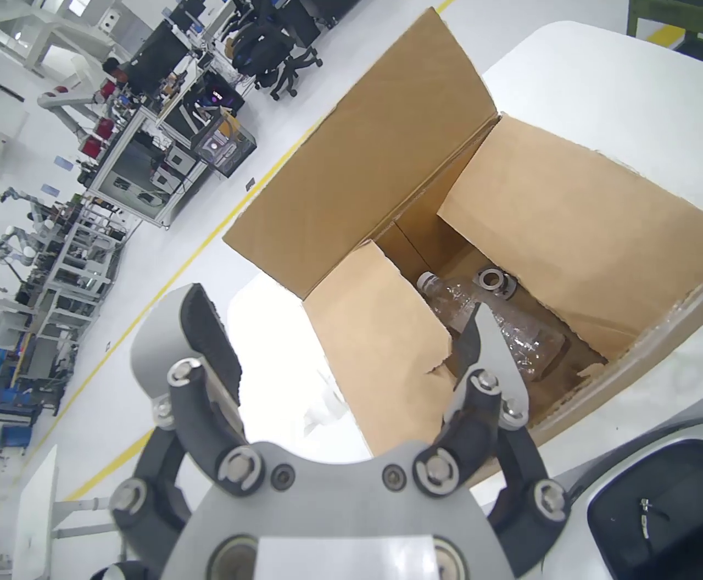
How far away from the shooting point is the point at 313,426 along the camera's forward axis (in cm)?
44.4

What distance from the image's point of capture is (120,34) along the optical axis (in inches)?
169.65

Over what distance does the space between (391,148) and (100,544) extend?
122.91 inches

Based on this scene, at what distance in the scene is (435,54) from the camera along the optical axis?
0.24 meters

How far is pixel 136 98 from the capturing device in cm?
249.1

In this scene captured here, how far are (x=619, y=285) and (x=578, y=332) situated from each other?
0.05 meters

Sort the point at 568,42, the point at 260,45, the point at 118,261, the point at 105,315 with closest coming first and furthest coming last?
1. the point at 568,42
2. the point at 260,45
3. the point at 105,315
4. the point at 118,261

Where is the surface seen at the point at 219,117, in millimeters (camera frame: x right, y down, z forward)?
(-1154, -1649, 2390)

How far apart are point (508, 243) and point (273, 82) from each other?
338.4 centimetres

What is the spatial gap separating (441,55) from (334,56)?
2.99 meters

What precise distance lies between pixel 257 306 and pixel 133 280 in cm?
366.9

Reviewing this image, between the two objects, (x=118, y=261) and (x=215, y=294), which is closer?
(x=215, y=294)

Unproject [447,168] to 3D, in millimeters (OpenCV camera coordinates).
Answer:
(122, -143, 297)

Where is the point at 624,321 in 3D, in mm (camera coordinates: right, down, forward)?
(208, 21, 178)

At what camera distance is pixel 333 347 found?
11.25 inches

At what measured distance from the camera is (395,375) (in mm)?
233

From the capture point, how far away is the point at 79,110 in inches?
108.99

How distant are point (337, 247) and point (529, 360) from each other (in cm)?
26.2

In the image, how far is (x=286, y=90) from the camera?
9.010 ft

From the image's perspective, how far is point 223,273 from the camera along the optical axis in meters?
2.05

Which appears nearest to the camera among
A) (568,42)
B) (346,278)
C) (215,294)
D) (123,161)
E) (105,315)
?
(346,278)

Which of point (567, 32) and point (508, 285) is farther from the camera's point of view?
point (567, 32)

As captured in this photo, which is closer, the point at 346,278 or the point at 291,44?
the point at 346,278
